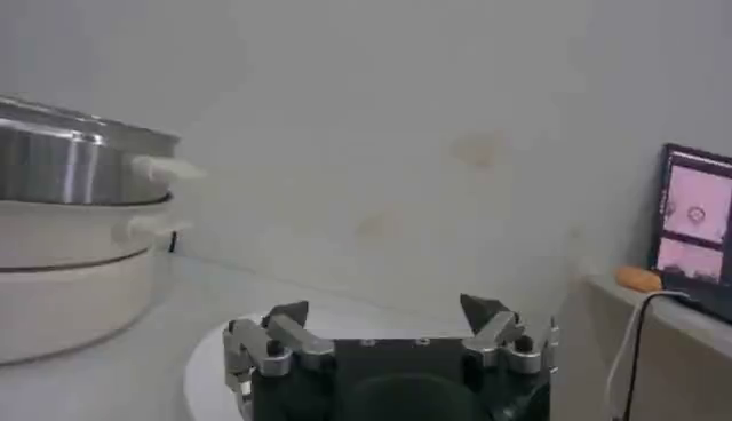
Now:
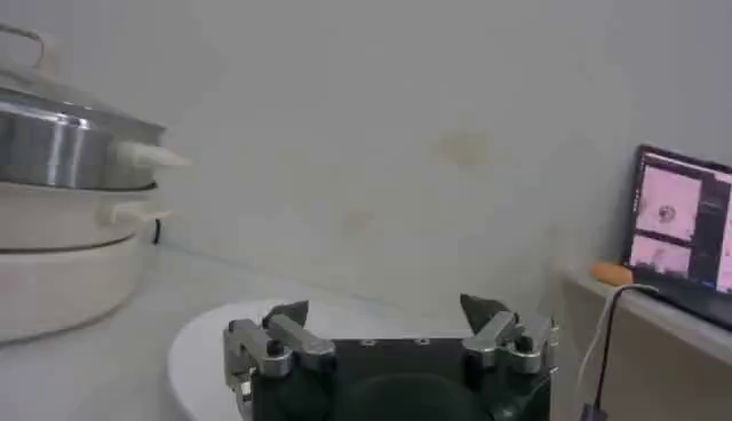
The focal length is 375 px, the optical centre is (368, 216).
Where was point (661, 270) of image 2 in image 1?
[691, 274]
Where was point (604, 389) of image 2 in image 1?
[634, 402]
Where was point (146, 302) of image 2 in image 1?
[163, 314]
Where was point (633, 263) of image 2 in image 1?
[661, 268]
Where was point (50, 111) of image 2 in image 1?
[64, 129]
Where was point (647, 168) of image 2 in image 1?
[675, 168]
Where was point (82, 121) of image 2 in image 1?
[96, 137]
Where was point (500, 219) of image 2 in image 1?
[519, 223]
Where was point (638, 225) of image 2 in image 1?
[666, 228]
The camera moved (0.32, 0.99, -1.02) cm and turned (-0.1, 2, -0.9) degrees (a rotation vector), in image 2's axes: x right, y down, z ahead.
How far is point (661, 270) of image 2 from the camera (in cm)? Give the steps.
Same point in image 1: (691, 274)
Lens distortion: small
With the camera's turn undone = (691, 274) rotated by (0.1, -2, 0.9) degrees = (668, 277)
Parallax in x = 668 − 661 = 7 px, too small to triangulate
Estimated depth ≈ 63.1 cm
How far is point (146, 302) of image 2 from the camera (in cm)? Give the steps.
Same point in image 1: (163, 314)
Lens distortion: small
With the camera's turn undone = (163, 314) rotated by (0.1, -2, 0.9) degrees = (144, 312)
Parallax in y = 312 − 302 = 10 px
Pixels from centre = 312 − 216 = 96 px
Depth = (focal length × move down − pixels from centre × move ahead) ÷ parallax = (375 × 0.99 − 96 × (-1.02)) ÷ 10 = (371.25 − (-97.92)) ÷ 10 = 469.17 ÷ 10 = 46.9 cm
